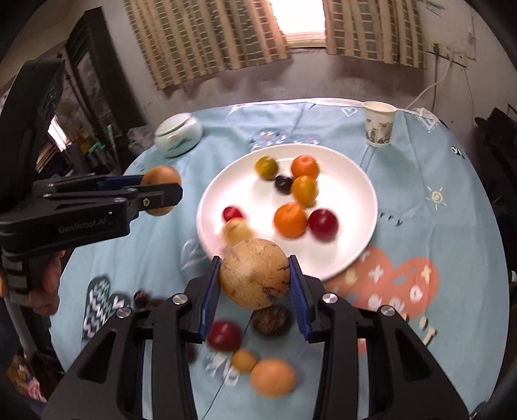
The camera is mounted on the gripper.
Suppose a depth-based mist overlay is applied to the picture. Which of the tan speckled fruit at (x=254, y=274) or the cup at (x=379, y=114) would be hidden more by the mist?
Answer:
The cup
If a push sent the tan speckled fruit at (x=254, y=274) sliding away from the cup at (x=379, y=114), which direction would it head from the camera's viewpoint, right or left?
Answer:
Left
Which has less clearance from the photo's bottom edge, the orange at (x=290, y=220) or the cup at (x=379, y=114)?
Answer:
The orange
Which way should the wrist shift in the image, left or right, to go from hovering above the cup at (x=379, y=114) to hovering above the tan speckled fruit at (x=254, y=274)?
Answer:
Left
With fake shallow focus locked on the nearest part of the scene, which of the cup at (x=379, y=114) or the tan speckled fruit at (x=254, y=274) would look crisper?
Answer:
The tan speckled fruit
